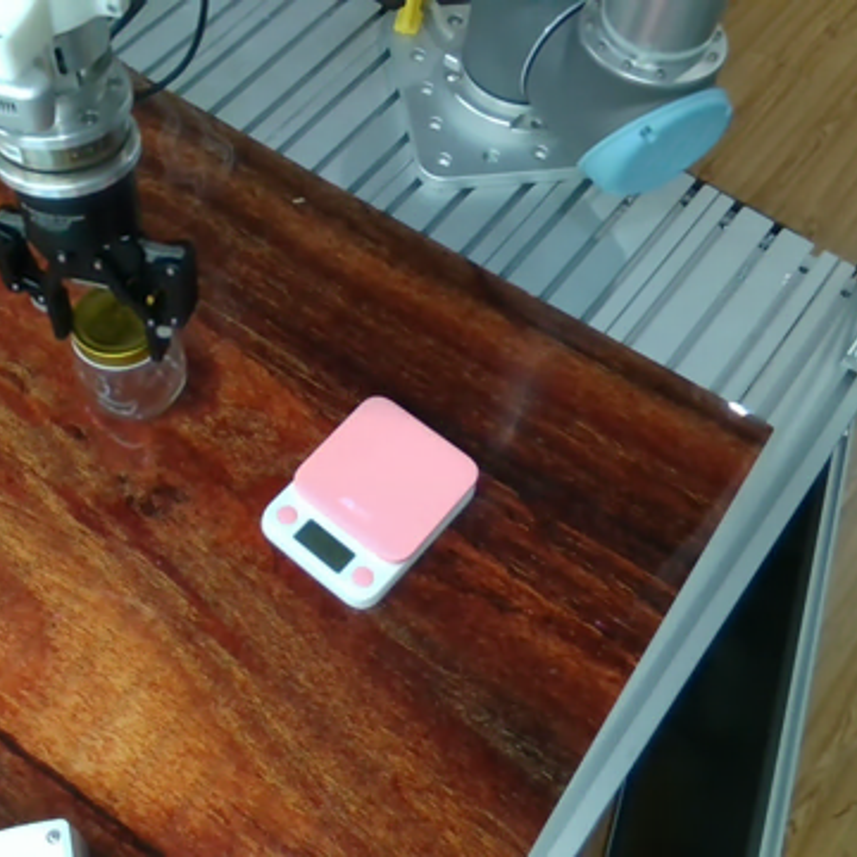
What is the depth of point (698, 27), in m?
0.780
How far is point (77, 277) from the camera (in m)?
0.731
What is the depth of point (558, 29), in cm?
89.0
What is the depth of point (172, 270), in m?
0.692
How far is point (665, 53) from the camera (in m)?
0.800
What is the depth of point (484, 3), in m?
0.935
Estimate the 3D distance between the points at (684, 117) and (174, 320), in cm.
42.0
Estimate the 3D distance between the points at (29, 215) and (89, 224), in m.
0.038
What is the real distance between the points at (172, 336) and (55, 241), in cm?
12.2
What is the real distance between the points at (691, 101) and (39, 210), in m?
0.497
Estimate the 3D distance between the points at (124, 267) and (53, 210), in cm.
7.0
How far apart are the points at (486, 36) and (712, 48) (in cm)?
21.2
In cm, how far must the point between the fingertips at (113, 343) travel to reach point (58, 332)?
3.9
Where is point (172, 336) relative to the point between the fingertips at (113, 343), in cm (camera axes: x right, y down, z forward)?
4.6, -0.3, -2.4
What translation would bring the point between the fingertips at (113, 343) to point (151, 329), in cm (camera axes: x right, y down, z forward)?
3.3, -0.6, -4.3
